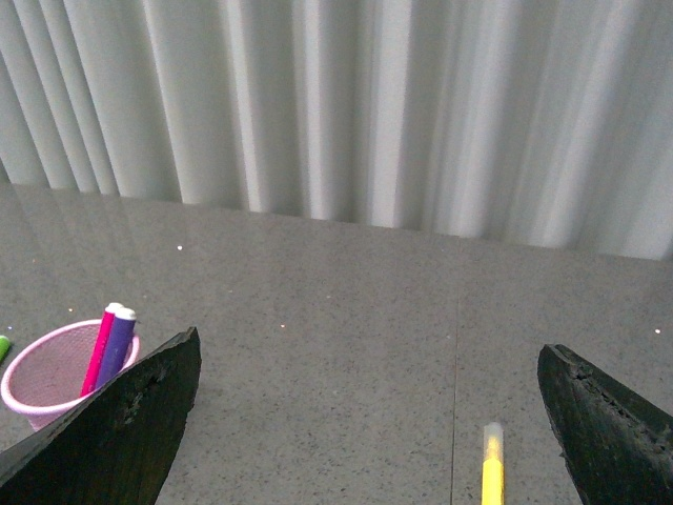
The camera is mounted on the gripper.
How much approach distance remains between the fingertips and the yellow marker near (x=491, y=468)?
about 12.0 cm
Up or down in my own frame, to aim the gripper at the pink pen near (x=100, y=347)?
down
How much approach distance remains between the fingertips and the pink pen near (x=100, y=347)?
about 16.4 cm
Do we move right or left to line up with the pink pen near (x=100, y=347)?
left
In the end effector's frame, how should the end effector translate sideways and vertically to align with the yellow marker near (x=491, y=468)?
right 11.1 cm, then down 23.1 cm
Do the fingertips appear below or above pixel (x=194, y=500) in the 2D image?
above
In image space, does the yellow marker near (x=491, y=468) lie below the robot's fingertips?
yes
